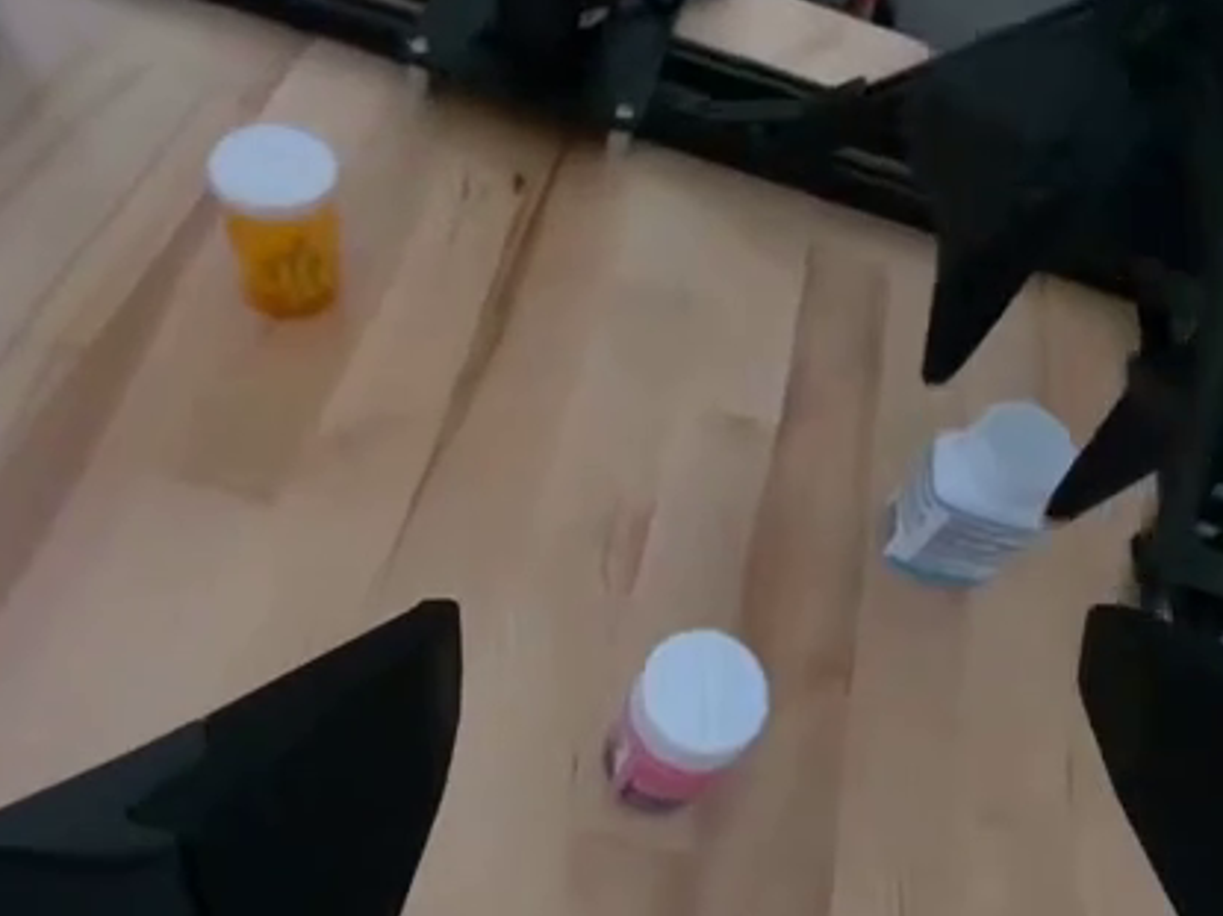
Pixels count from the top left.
Input: gripper aperture needed for the upright pink bottle? Tell me briefly.
Output: My estimate is 3.7 centimeters.
